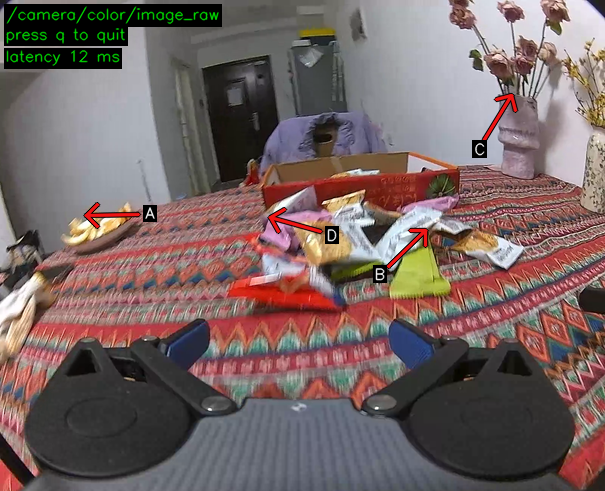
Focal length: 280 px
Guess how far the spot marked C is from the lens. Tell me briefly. 19.9 inches, roughly.
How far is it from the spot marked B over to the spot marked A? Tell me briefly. 138.7 inches
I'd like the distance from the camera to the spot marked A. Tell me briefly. It's 102.0 inches away.
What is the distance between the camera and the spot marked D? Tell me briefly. Around 14.0 inches.
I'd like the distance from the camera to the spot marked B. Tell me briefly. I'd say 10.8 inches.
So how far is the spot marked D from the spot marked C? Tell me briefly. The distance is about 28.4 inches.
